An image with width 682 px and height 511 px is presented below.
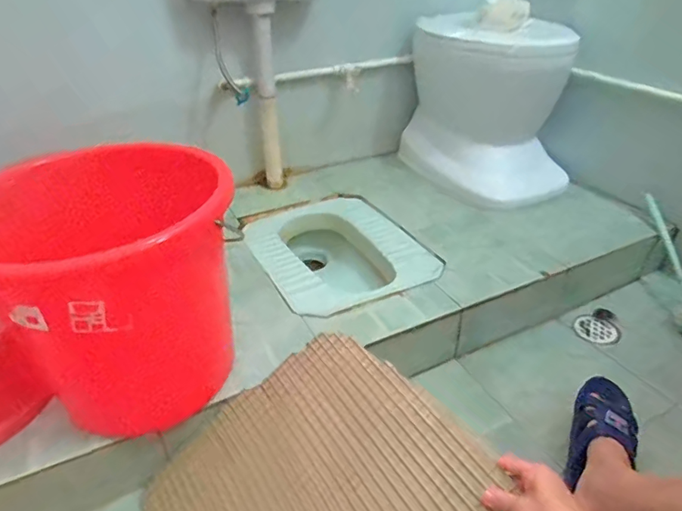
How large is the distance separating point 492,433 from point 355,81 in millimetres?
944

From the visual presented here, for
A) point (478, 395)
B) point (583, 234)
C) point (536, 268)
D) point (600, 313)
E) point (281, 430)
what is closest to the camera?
point (281, 430)

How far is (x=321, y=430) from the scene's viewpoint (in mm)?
687

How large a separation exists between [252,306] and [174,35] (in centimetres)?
65.4

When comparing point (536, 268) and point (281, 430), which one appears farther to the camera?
point (536, 268)

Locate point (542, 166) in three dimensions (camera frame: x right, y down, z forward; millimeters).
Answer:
(567, -250, 1335)

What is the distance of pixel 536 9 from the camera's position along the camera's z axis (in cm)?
159.9

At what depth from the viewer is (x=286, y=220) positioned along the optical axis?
4.289 feet

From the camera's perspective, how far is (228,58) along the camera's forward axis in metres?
1.184

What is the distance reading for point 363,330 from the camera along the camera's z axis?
3.012 feet

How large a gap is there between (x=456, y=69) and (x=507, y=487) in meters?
1.154

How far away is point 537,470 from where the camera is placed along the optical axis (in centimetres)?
51.6

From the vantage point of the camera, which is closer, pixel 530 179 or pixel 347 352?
pixel 347 352

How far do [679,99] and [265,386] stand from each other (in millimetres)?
1103

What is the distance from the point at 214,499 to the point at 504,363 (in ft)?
1.972

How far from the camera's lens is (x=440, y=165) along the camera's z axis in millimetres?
1525

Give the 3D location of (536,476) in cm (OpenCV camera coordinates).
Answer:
(20.9, 23.7, 50.8)

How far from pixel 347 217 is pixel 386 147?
0.428m

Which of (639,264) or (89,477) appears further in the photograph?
(639,264)

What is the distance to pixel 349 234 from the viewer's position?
1.231m

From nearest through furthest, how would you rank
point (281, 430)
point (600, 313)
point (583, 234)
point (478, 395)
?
point (281, 430) → point (478, 395) → point (600, 313) → point (583, 234)

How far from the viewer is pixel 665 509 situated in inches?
25.06

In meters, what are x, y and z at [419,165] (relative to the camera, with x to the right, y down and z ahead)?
(0.237, -0.273, 1.438)
